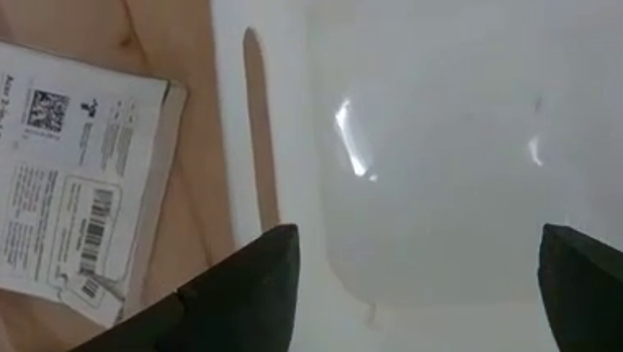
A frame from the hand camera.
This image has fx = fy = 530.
1. How far does the camera sit from the spot at pixel 484,90?
around 185 millimetres
2. I want to know how far the spot at pixel 427,131 is from the camera.
around 189 millimetres
3. In this picture, how far from the camera is the spot at pixel 347,305?
around 196 millimetres
4. i need the depth for the white bin at 545,115
around 182 millimetres
5. Find the depth of the spot at pixel 620,61.
around 176 millimetres
6. How far does the camera sit from the spot at pixel 403,17?
around 190 millimetres
7. How far are the spot at pixel 484,90 and the white bin at 545,115 from each other?
around 23 millimetres
